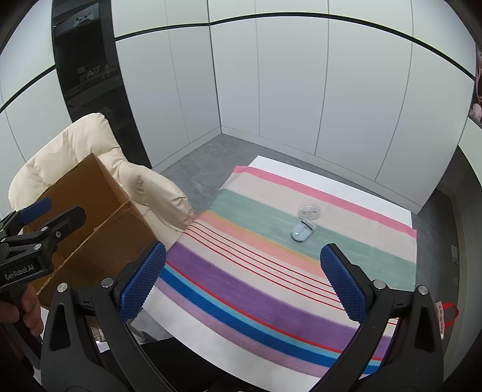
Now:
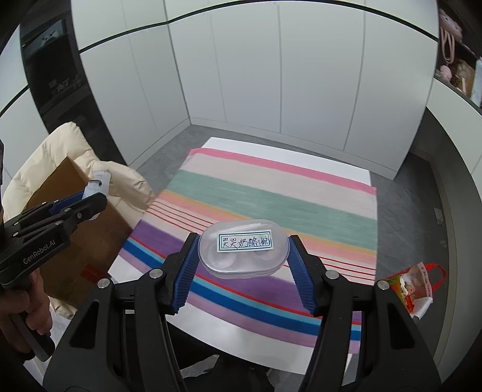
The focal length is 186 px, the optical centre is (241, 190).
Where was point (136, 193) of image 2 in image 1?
[173, 209]
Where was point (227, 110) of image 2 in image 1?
[262, 125]
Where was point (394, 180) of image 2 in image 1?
[418, 214]
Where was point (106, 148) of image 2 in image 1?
[131, 145]
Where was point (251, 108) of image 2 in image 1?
[288, 126]
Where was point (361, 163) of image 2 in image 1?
[390, 196]
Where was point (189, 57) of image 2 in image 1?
[228, 63]
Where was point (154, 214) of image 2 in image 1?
[195, 238]
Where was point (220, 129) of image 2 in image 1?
[252, 142]
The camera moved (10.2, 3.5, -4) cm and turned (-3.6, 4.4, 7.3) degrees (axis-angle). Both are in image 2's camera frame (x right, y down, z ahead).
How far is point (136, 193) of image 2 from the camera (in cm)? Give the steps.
Same point in image 1: (173, 209)
Lens distortion: too large to triangulate
Depth ≈ 46.2 cm
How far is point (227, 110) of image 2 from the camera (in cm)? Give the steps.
Same point in image 1: (262, 125)
Lens distortion: too large to triangulate
Depth ≈ 137.5 cm
